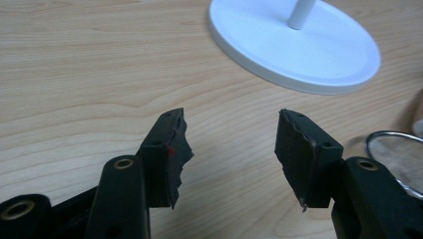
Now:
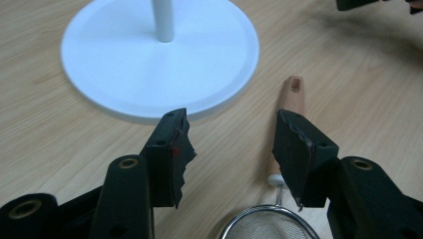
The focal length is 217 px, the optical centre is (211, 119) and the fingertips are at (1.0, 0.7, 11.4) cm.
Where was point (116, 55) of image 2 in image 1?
[251, 24]
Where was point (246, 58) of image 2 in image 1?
[366, 65]
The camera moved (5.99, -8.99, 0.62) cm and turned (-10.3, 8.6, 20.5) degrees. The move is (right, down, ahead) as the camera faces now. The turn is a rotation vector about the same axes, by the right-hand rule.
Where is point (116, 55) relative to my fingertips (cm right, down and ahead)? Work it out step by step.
Same point in image 1: (251, 24)
Lens distortion: small
Corrected for the turn = (251, 24) rotated by (10.3, -8.6, -20.5) degrees = (174, -29)
Disparity in y = -29 - 55 = -84 px
Pixels from centre = -29 - 119 = -148 px
Depth = (focal length * move down - pixels from centre * move ahead) / disparity = (217 * (-8.99) - (-148) * 0.62) / (-84) = (-1950.83 - (-91.76)) / (-84) = -1859.07 / (-84) = 22.1 cm
Right of the camera = (x - centre x) * depth / focal length = (116 - 211) * 22.1 / 217 = -9.7 cm
Down from the camera = (y - centre y) * depth / focal length = (55 - 119) * 22.1 / 217 = -6.5 cm
From the fingertips = (right, down, depth) - fingertips = (-9.7, -6.5, 22.1) - (1.0, 0.7, 11.4) = (-10.7, -7.2, 10.7) cm
If I closed now, would that point be between the fingertips? no
